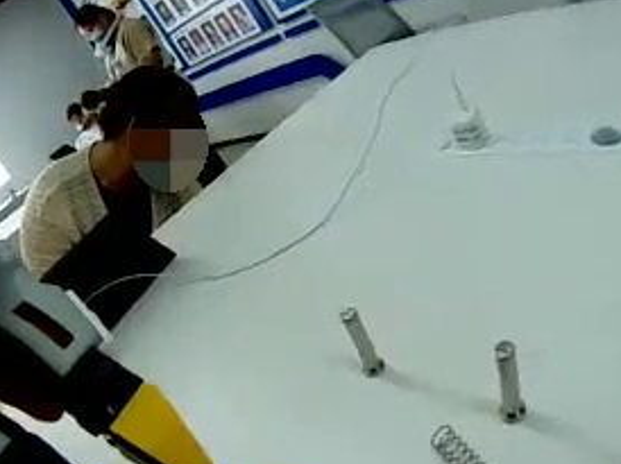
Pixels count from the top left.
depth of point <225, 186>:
84.4 cm
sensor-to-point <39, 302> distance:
14.6 cm
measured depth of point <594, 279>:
30.9 cm
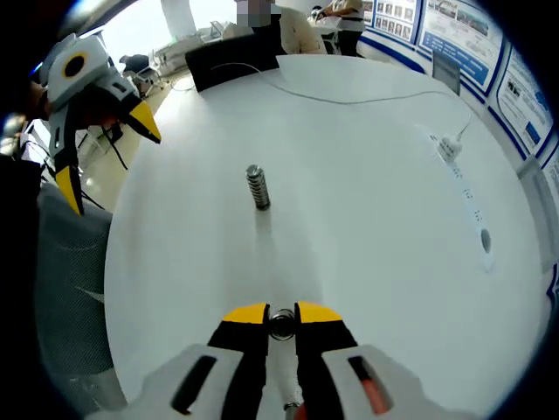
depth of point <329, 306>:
15.0 cm
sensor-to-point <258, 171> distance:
14.6 cm
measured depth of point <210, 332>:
14.3 cm
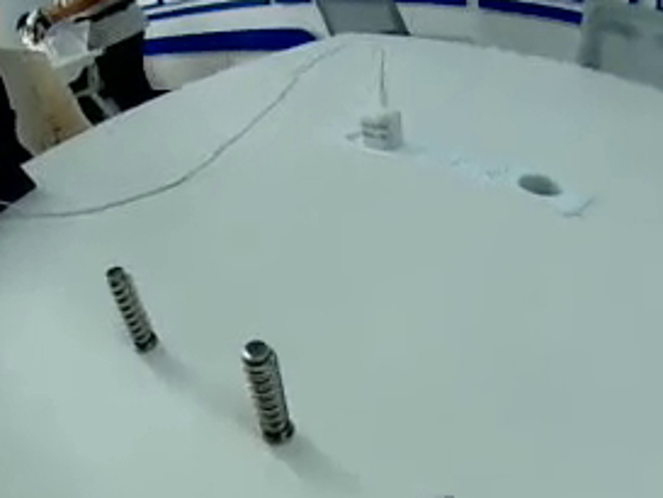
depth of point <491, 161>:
48.9 cm
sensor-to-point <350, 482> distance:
21.4 cm
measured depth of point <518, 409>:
24.0 cm
